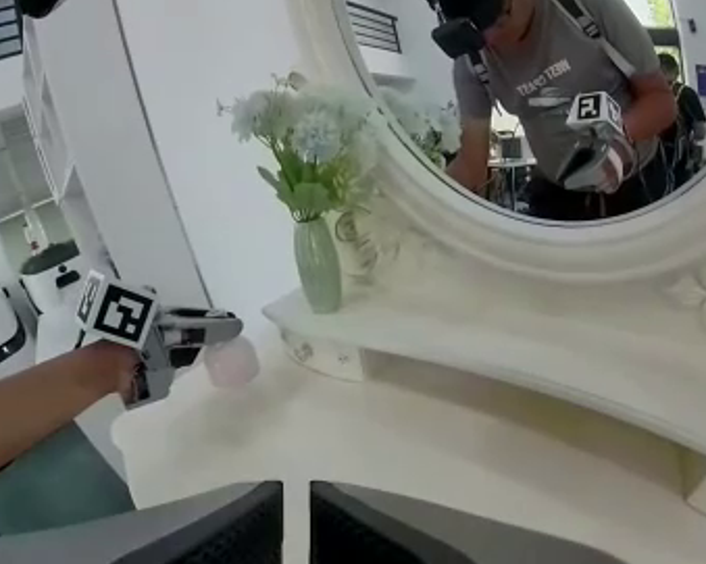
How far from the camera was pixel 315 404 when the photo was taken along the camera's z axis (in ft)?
1.230

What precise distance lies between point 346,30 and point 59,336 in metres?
1.334

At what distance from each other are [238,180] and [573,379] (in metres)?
0.642

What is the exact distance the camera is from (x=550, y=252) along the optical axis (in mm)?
276

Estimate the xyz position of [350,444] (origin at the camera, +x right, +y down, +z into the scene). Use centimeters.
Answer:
(0.2, 17.4, 31.2)

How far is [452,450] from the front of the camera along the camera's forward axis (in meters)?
0.283

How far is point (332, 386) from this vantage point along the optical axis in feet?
1.317

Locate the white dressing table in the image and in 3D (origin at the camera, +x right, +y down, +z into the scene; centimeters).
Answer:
(465, 452), at (11.5, 16.2, 27.8)

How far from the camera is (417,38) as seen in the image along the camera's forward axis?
316 millimetres

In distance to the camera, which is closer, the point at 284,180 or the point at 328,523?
the point at 328,523

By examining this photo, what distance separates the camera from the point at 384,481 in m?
0.264

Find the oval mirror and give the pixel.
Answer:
(569, 15)

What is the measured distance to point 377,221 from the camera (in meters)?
0.397

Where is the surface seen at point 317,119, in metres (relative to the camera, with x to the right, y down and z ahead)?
(-0.030, -0.155, 0.285)

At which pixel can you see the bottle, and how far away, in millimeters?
(232, 365), 404 millimeters

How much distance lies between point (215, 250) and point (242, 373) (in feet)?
1.821

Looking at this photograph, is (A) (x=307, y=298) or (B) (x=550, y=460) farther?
(A) (x=307, y=298)

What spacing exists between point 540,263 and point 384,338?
171mm

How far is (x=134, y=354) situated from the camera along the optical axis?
12.24 inches

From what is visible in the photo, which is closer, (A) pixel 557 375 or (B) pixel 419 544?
(B) pixel 419 544
